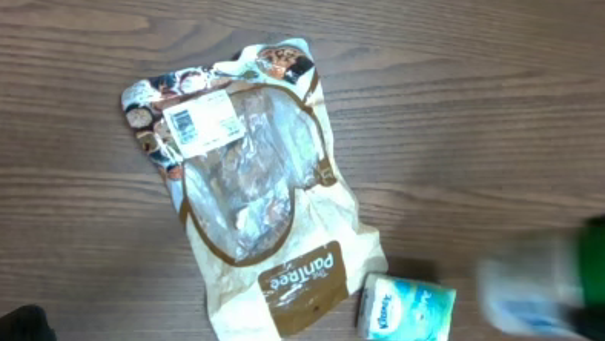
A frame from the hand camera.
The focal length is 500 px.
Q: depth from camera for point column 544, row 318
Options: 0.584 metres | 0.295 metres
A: 0.295 metres
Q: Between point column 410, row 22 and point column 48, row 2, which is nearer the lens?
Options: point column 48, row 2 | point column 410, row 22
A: point column 48, row 2
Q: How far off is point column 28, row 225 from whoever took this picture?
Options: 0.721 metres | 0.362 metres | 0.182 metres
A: 0.362 metres
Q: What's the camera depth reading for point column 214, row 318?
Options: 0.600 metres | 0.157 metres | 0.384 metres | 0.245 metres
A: 0.384 metres
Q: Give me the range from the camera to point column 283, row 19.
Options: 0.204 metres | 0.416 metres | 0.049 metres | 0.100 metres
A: 0.416 metres
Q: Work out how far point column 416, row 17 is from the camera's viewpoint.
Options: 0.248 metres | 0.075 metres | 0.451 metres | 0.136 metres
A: 0.451 metres
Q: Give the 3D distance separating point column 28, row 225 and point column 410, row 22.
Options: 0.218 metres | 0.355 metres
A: 0.355 metres
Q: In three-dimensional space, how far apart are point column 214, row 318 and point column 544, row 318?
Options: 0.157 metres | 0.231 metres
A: 0.231 metres
